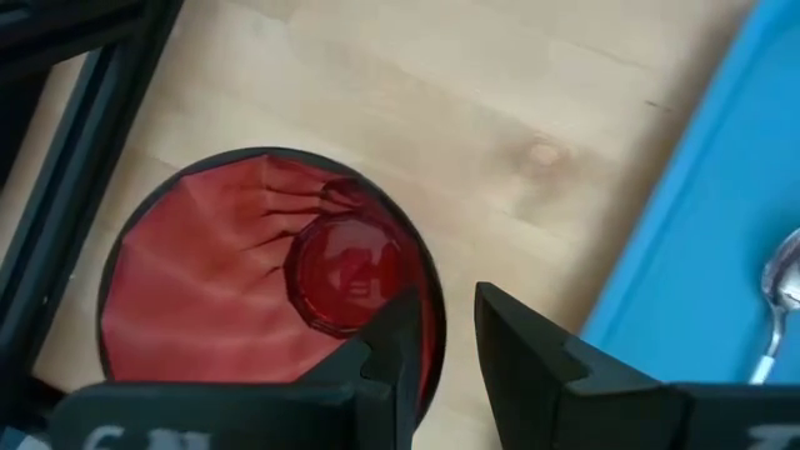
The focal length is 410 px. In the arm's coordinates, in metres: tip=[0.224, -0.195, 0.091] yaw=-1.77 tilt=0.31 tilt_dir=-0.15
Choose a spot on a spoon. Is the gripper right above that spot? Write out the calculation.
Spoon: at (779, 289)
Going straight down, the gripper lands at: (427, 256)
Error right in the picture ≈ 0.178 m
Error up in the picture ≈ -0.016 m
Picture right, in the arm's axes = (cos(yaw), sin(yaw)) = (cos(-1.77), sin(-1.77)) = (-0.198, -0.980)
Picture up, in the arm's axes = (-sin(yaw), cos(yaw)) = (0.980, -0.198)
Move = error right * picture right + error up * picture up = 0.178 * (-0.198, -0.980) + (-0.016) * (0.980, -0.198) = (-0.051, -0.171) m
Target = tip + move = (0.224, -0.195) + (-0.051, -0.171) = (0.173, -0.366) m
Length of the move = sqrt((-0.051)^2 + (-0.171)^2) = 0.178 m
Lined up (within 0.02 m)? 0.178 >= 0.02, so no
